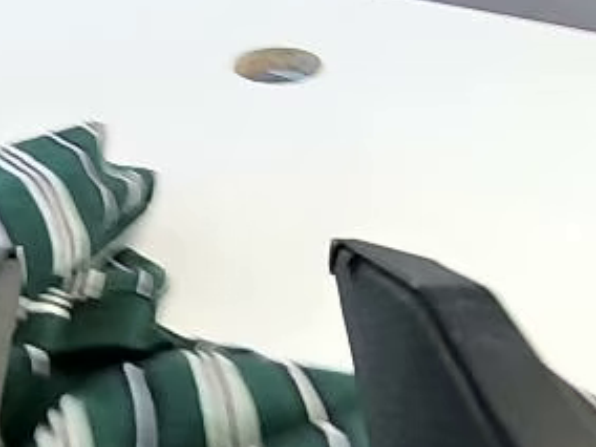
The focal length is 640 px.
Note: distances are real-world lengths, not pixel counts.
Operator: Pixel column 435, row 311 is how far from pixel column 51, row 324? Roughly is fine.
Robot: 0.15 m
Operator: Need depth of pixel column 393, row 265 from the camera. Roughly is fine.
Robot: 0.09 m
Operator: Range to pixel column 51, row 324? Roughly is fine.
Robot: 0.20 m
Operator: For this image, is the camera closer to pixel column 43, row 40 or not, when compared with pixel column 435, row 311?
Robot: No
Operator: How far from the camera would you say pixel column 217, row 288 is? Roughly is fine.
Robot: 0.24 m
